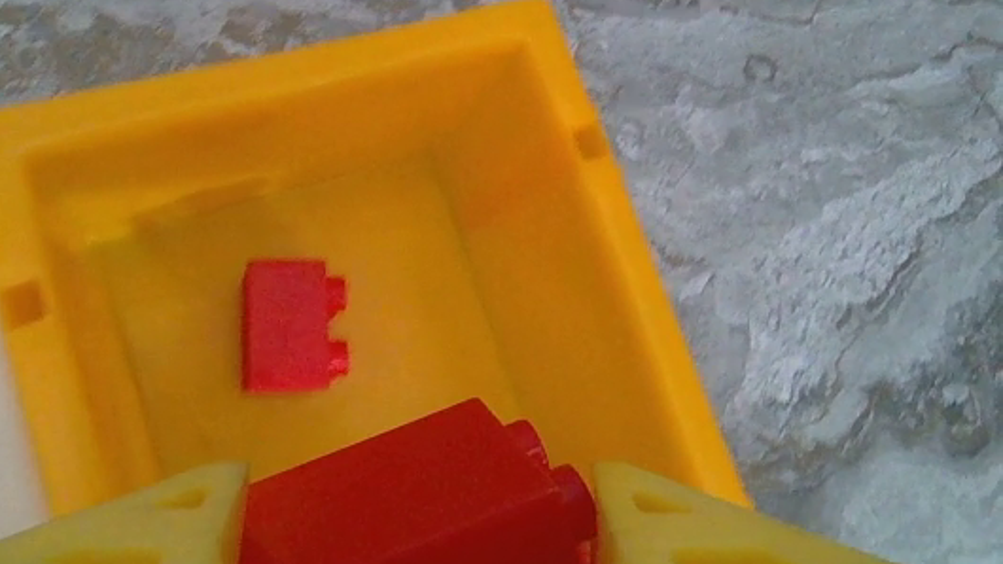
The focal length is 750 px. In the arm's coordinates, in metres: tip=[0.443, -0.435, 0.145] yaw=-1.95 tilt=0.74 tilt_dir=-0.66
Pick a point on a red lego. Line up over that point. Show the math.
Red lego: pixel (417, 542)
Where the gripper would land: (417, 509)
Offset right in the image ≈ -0.004 m
Offset up in the image ≈ -0.001 m
Image right, in the arm's axes = (cos(yaw), sin(yaw)) = (cos(-1.95), sin(-1.95)) = (-0.370, -0.929)
Image up, in the arm's axes = (-sin(yaw), cos(yaw)) = (0.929, -0.370)
Move = offset right × image right + offset up × image up = -0.004 × (-0.370, -0.929) + (-0.001) × (0.929, -0.370) = (0.001, 0.004) m
New position = tip + move = (0.443, -0.435) + (0.001, 0.004) = (0.444, -0.431) m
Length of the move = √(0.001² + 0.004²) = 0.004 m
Already lined up (within 0.02 m)? 0.004 < 0.02, so yes
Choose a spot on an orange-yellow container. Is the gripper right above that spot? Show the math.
Orange-yellow container: pixel (625, 250)
Where the gripper would land: (417, 509)
Offset right in the image ≈ 0.054 m
Offset up in the image ≈ 0.045 m
Image right, in the arm's axes = (cos(yaw), sin(yaw)) = (cos(-1.95), sin(-1.95)) = (-0.370, -0.929)
Image up, in the arm's axes = (-sin(yaw), cos(yaw)) = (0.929, -0.370)
Move = offset right × image right + offset up × image up = 0.054 × (-0.370, -0.929) + 0.045 × (0.929, -0.370) = (0.022, -0.067) m
New position = tip + move = (0.443, -0.435) + (0.022, -0.067) = (0.465, -0.502) m
Length of the move = √(0.022² + (-0.067)²) = 0.071 m
Lined up (within 0.02 m)? 0.071 ≥ 0.02, so no
